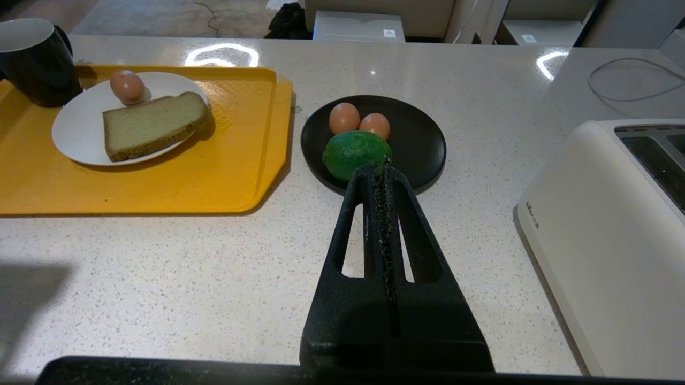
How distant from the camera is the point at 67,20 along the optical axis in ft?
7.323

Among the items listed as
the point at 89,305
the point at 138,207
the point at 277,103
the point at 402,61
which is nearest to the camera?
the point at 89,305

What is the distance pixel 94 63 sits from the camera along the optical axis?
0.587 m

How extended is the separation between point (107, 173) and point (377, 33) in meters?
1.668

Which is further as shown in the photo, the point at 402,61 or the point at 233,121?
the point at 402,61

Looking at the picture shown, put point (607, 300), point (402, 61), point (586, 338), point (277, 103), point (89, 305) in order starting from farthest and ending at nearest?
point (402, 61) → point (277, 103) → point (89, 305) → point (586, 338) → point (607, 300)

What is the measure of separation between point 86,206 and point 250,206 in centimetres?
19.9

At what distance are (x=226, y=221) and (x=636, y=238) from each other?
1.298 ft

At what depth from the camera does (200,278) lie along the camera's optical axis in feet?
1.192

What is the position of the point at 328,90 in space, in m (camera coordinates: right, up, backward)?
(-0.030, 0.173, -0.574)

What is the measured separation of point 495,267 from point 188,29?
248.6 centimetres

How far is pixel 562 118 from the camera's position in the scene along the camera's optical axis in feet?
1.845

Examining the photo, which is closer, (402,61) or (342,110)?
(342,110)

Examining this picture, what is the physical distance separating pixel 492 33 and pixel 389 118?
129.5cm

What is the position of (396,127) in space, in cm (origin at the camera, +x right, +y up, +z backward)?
(7.6, 9.9, -51.5)

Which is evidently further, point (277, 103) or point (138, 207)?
point (277, 103)

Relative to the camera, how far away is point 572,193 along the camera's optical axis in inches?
12.76

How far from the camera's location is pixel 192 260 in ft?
1.232

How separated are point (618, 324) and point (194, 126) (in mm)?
505

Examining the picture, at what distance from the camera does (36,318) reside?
330 mm

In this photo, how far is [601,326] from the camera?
294mm

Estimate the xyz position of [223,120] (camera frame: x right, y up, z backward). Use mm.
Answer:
(-186, 111, -516)

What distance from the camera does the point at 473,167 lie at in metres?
0.484
